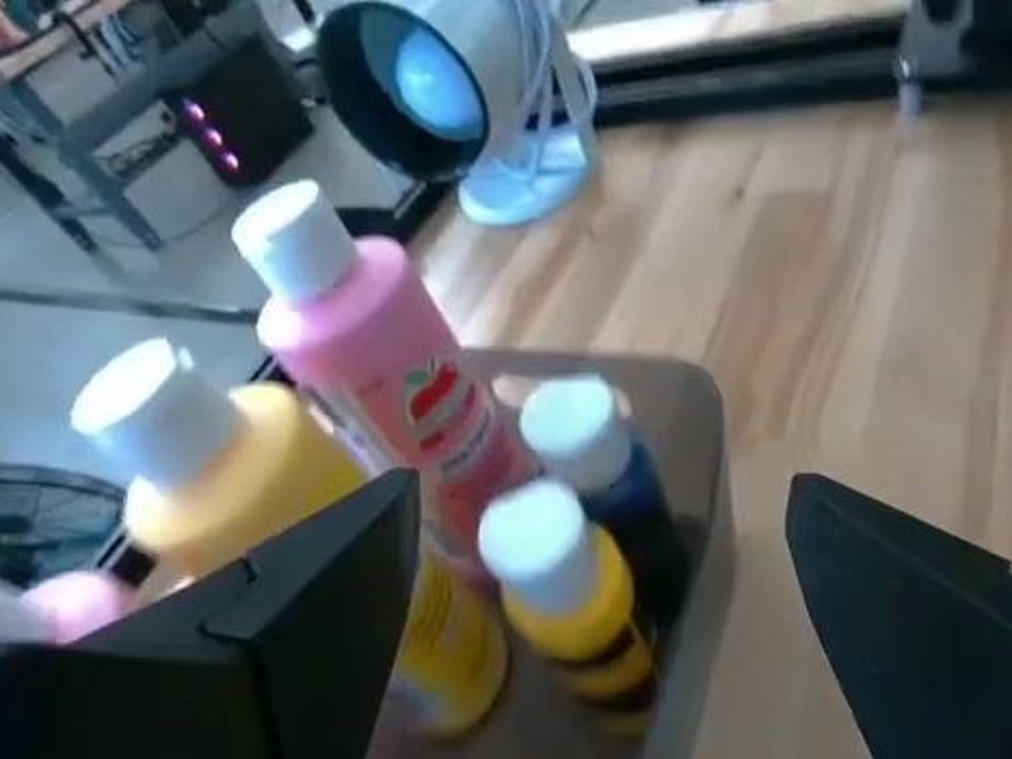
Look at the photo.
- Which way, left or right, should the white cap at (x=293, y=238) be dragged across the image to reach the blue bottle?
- right
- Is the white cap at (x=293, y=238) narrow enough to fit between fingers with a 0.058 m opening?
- yes
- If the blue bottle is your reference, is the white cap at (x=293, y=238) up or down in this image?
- up
